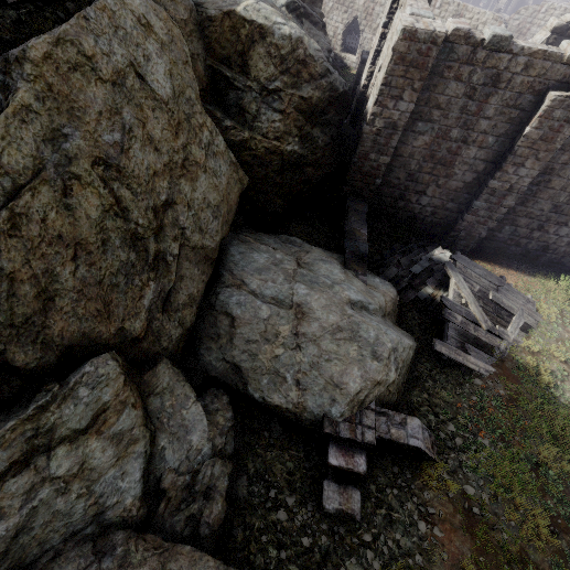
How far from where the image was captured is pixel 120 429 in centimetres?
636

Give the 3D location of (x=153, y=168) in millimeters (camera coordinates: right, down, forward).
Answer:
(-3006, -2659, 7775)

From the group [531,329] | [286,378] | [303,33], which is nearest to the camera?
[286,378]

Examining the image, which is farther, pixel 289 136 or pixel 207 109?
pixel 289 136

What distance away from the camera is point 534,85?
11.4m

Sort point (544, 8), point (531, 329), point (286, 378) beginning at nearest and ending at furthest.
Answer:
1. point (286, 378)
2. point (531, 329)
3. point (544, 8)

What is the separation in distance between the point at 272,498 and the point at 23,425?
542 cm

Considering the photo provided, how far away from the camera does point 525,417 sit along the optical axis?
427 inches

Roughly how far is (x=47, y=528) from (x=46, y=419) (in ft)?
5.41

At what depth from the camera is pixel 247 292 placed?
33.3 feet

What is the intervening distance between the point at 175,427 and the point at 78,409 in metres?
2.16

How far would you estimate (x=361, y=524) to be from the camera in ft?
26.6

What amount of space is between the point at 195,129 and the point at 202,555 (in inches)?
367

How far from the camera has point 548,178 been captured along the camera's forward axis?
1360 centimetres

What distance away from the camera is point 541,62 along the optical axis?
1093cm

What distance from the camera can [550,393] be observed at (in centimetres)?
1171

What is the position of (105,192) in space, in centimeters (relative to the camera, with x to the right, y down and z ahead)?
(-354, -181, 664)

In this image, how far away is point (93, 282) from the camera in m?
6.54

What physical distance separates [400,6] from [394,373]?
12918mm

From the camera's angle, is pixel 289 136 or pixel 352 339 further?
pixel 289 136

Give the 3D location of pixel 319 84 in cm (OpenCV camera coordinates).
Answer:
(110, -678, 1189)

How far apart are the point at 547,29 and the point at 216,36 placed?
17.3 m
